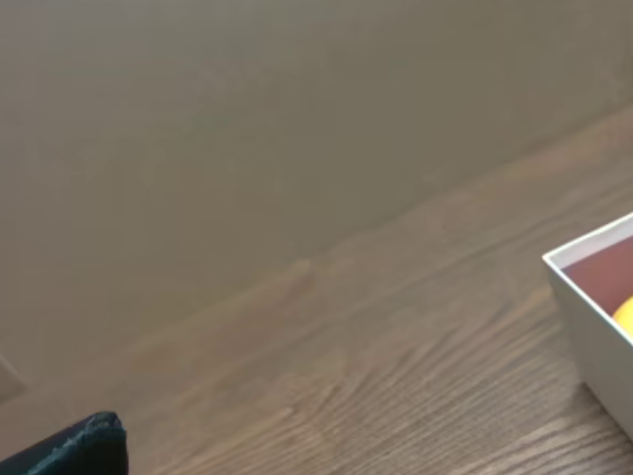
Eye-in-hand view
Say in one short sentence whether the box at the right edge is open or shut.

The box is open at the top.

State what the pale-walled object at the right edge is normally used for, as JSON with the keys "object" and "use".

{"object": "box", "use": "holding or storing things"}

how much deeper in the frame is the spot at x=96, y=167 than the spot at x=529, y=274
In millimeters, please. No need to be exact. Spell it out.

One hundred eighty-nine millimetres.

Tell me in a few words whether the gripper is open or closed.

Can't tell; only one fingertip shows

